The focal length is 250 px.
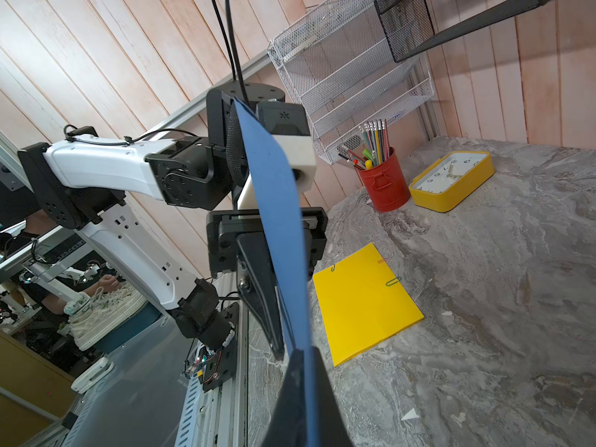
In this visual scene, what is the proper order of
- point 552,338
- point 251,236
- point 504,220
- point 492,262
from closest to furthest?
point 251,236
point 552,338
point 492,262
point 504,220

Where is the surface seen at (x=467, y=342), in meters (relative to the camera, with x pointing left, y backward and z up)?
(-0.211, -0.303, -0.138)

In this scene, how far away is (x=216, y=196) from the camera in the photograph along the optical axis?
0.277 m

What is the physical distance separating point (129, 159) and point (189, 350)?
48.3 cm

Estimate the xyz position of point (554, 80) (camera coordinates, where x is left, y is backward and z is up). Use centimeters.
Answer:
(-45.3, -42.0, 23.5)

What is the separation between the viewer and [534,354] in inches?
10.20

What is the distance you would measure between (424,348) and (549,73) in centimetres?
49.8

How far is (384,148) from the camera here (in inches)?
22.33

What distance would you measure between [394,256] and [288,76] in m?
0.481

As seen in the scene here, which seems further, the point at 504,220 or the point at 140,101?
the point at 140,101

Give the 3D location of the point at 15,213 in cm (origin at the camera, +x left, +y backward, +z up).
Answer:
(78.9, -72.6, 2.6)

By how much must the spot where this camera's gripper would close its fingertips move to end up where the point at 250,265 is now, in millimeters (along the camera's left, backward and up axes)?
(38, -82, 22)

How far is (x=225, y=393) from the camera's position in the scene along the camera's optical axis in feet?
1.514

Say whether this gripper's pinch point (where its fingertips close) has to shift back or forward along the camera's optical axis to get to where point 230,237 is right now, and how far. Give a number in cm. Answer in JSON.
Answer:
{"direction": "forward", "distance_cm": 9.2}

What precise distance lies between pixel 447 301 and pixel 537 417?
14.4cm

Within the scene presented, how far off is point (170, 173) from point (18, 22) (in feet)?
2.326

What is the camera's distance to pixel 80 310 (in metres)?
0.904

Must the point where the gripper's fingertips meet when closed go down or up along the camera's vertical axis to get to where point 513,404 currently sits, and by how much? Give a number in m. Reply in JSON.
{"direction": "down", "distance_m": 0.117}

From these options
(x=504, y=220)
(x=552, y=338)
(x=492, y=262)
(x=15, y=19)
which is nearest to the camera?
(x=552, y=338)

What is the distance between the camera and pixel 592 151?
0.405 m

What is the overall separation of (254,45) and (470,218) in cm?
64.0

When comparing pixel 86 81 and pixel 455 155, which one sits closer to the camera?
pixel 455 155

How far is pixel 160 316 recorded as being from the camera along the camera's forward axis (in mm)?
886

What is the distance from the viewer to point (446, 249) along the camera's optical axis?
0.425 metres

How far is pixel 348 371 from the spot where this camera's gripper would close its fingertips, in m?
0.315

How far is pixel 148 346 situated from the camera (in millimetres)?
761
